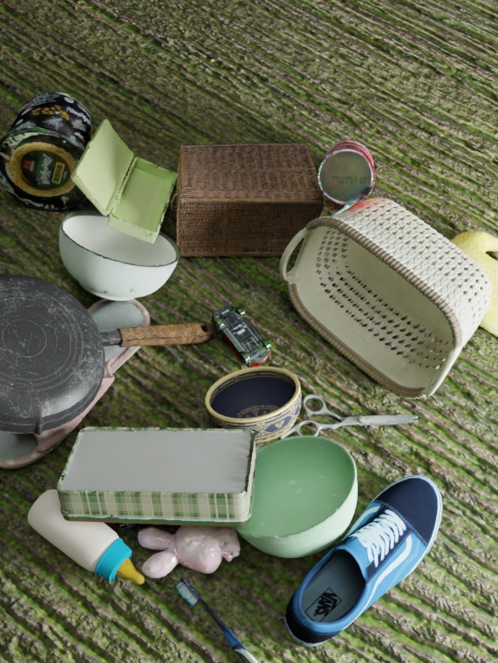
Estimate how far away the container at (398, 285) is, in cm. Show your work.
Opposite edges: (297, 232), (457, 357)
True size across the line of sight ≈ 25.2 cm
Size in pixels = √((457 − 297)² + (357 − 232)²) = 203 px
Focal length ≈ 850 px
Depth = focal length × true size ÷ size in pixels = 850 × 25.2 ÷ 203 = 105.5 cm
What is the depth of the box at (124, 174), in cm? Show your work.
Opposite edges: (84, 152), (164, 215)
True size across the line of sight ≈ 13.6 cm
Size in pixels = √((164 − 84)² + (215 − 152)²) = 102 px
Depth = focal length × true size ÷ size in pixels = 850 × 13.6 ÷ 102 = 113.3 cm
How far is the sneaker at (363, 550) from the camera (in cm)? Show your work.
Opposite edges: (436, 486), (297, 642)
True size across the line of sight ≈ 22.6 cm
Size in pixels = √((436 − 297)² + (642 − 486)²) = 209 px
Depth = focal length × true size ÷ size in pixels = 850 × 22.6 ÷ 209 = 91.9 cm
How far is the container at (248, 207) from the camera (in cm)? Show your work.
Opposite edges: (175, 199), (322, 200)
True size across the line of sight ≈ 19.8 cm
Size in pixels = √((322 − 175)² + (200 − 199)²) = 147 px
Depth = focal length × true size ÷ size in pixels = 850 × 19.8 ÷ 147 = 114.5 cm
